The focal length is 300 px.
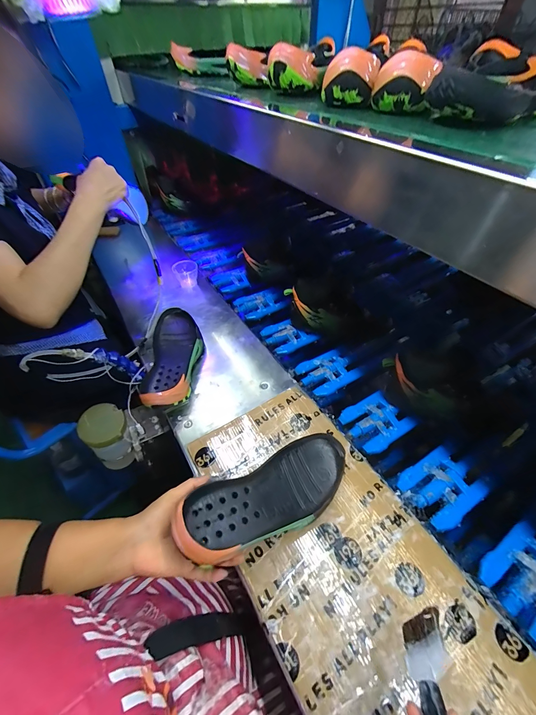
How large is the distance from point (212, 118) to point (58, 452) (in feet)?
3.998

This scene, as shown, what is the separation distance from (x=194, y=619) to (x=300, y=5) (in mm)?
1831

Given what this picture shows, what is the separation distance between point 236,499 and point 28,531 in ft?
0.719

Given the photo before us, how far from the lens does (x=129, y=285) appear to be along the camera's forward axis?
1.386m

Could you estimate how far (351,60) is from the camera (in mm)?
408

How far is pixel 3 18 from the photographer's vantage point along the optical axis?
0.435m

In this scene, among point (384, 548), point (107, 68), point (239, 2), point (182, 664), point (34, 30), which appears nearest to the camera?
point (182, 664)

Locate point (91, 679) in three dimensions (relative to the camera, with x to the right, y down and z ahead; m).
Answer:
(-0.111, 0.203, 0.191)

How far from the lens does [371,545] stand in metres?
0.395

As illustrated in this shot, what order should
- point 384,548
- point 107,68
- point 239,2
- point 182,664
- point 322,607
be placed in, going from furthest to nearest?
point 239,2 → point 107,68 → point 384,548 → point 322,607 → point 182,664

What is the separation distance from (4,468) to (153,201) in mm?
1226

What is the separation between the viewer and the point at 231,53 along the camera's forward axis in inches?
23.58

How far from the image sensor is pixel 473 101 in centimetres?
32.5

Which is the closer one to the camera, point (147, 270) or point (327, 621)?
point (327, 621)

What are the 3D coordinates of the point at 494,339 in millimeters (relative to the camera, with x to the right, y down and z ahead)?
(530, -43, 709)

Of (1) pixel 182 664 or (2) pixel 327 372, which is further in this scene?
(2) pixel 327 372

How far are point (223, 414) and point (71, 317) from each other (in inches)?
23.75

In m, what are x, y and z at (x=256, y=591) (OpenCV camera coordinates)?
(-0.014, 0.282, 0.365)

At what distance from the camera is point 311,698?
0.305m

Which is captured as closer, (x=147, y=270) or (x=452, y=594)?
(x=452, y=594)

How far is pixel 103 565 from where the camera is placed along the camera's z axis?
314 mm

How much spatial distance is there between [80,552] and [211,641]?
189mm

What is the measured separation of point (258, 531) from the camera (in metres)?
0.358
